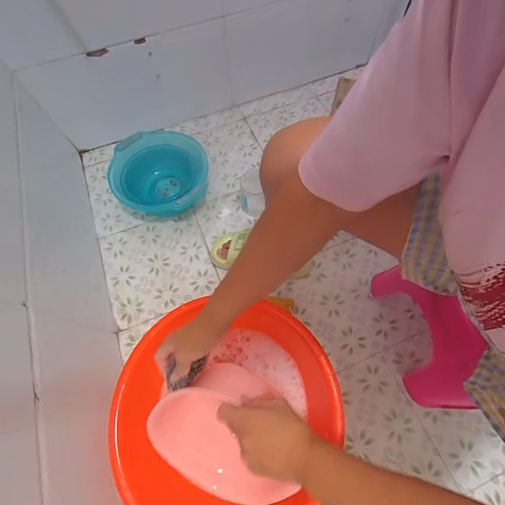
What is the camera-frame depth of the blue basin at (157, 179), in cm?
86.6
